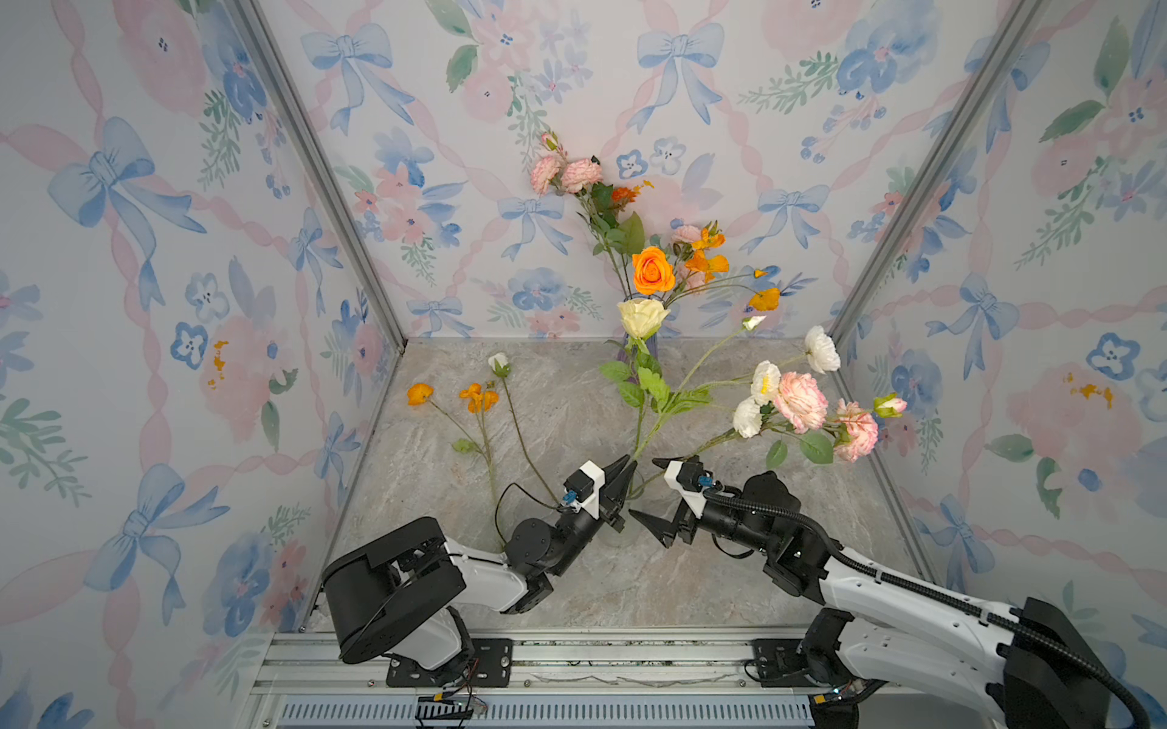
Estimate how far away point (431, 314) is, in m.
1.209
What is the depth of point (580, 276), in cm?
111.7
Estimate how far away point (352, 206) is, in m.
0.969
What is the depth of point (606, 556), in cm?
87.6
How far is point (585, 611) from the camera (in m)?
0.814
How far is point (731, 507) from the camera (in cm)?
65.9
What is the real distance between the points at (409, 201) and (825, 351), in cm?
85.8
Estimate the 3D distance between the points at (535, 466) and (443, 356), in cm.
42.3
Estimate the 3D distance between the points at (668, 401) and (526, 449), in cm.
46.9
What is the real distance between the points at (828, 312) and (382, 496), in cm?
117.6
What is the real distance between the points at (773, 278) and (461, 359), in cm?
81.9
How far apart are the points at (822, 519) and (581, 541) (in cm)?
54.6
